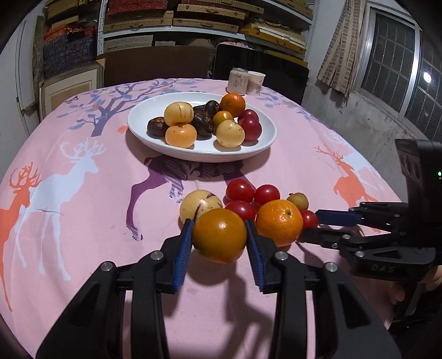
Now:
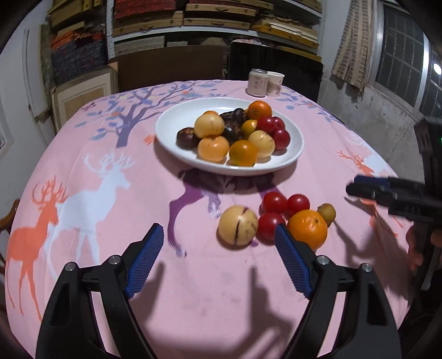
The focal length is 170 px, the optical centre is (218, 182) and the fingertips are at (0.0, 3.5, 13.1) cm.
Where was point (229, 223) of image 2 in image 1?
[189, 205]
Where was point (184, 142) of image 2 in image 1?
[154, 131]
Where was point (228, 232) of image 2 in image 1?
[187, 214]
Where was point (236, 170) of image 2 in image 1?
[201, 156]
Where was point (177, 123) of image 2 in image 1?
[150, 113]
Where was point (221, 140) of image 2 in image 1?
[189, 127]
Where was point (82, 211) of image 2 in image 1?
[51, 194]
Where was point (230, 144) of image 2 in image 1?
[198, 132]
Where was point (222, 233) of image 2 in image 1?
[181, 217]
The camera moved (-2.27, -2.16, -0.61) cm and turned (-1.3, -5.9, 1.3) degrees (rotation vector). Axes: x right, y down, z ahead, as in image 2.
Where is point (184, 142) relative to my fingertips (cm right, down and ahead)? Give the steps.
Same point in image 1: (154, 131)
Lens distortion: too large to triangulate
Depth ~ 24.9 cm
Right of the camera ~ -5.2 cm
Down from the camera ~ -5.9 cm
Offset = (right, down, depth) - fingertips = (-5.2, -5.9, 24.9) - (0.0, 3.5, 13.1) = (-5.2, -9.4, 11.8) cm
If I closed now, would that point be between the fingertips? no
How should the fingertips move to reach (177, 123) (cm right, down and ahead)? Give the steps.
Same point in image 1: (150, 113)
Lens distortion: too large to triangulate
Depth ~ 30.3 cm
Right of the camera ~ -7.8 cm
Down from the camera ~ -11.2 cm
Offset = (right, down, depth) - fingertips = (-7.8, -11.2, 30.3) - (0.0, 3.5, 13.1) = (-7.8, -14.7, 17.2) cm
If I closed now, would that point be between the fingertips? no
